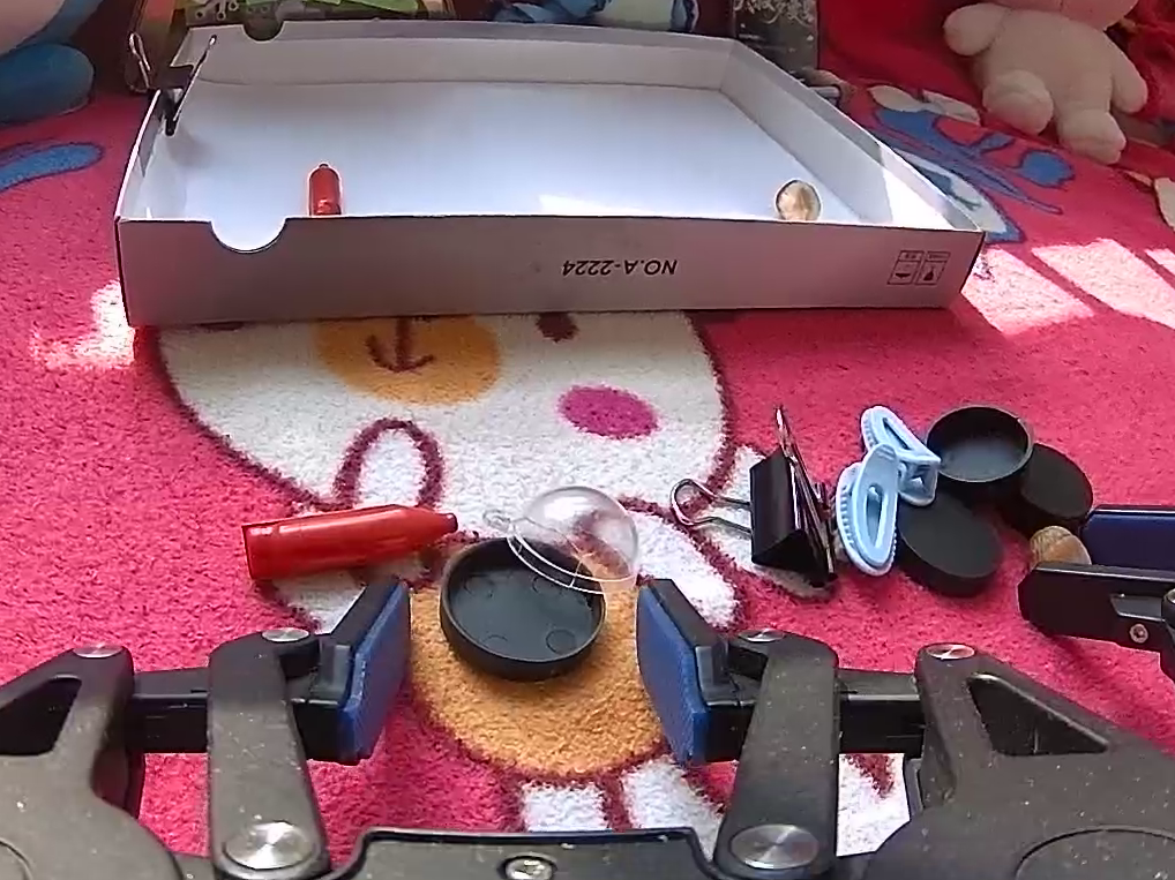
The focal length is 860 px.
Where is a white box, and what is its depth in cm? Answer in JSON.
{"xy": [533, 271], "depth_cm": 25.6}
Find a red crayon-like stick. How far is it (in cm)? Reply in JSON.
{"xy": [349, 540], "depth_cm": 17.9}
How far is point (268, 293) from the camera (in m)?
0.24
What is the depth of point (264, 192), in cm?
30.8
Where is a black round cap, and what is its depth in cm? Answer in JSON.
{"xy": [521, 624], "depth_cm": 17.3}
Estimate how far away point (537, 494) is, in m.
0.21
